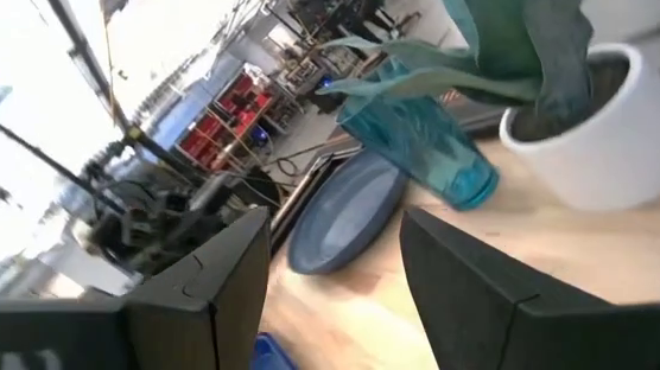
Lateral alignment with the potted plant located at (589, 119): which direction should the gripper move? Answer: right
Are the parallel jaws to the right of the white plant pot located at (605, 164)? Answer: No.
